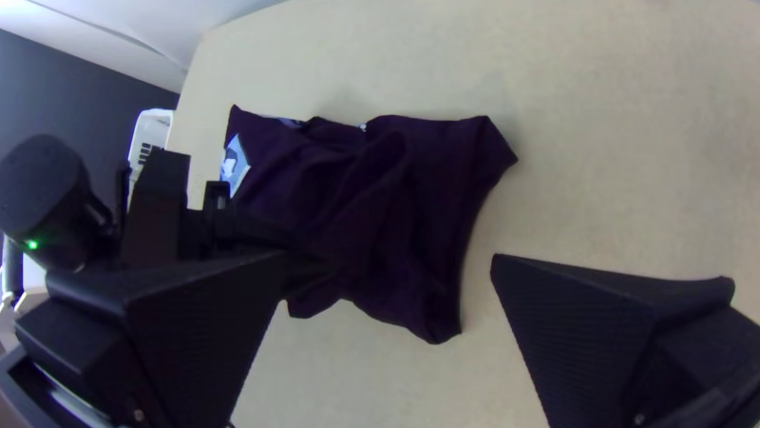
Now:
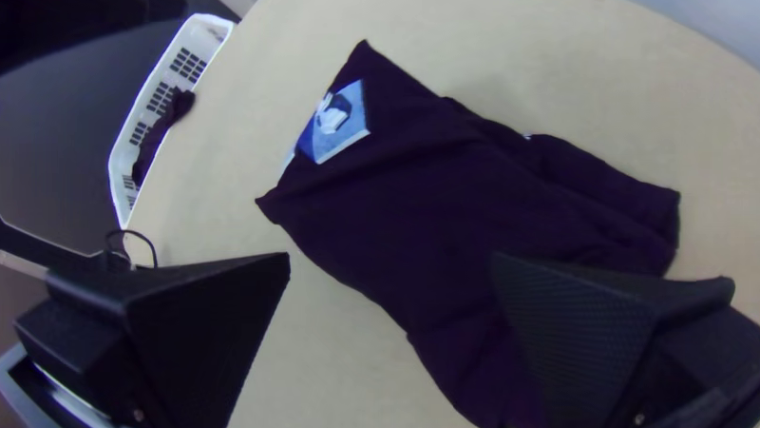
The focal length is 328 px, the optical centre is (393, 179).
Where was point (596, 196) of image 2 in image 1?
[412, 149]
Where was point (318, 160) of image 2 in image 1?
[231, 195]
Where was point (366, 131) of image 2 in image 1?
[248, 166]
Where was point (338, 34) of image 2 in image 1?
[241, 96]
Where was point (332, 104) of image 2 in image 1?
[227, 156]
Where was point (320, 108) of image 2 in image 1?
[222, 161]
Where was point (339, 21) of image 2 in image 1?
[239, 84]
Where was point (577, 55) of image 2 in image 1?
[400, 39]
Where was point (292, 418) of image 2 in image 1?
[293, 402]
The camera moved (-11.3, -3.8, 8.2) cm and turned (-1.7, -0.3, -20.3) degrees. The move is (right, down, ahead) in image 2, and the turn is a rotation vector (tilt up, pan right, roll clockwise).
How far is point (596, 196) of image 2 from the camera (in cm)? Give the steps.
Same point in image 1: (412, 149)
Lens distortion: too large to triangulate
Depth ≈ 19.5 cm
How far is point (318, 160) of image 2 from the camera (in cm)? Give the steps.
Same point in image 1: (231, 195)
Lens distortion: too large to triangulate
Depth ≈ 24.4 cm
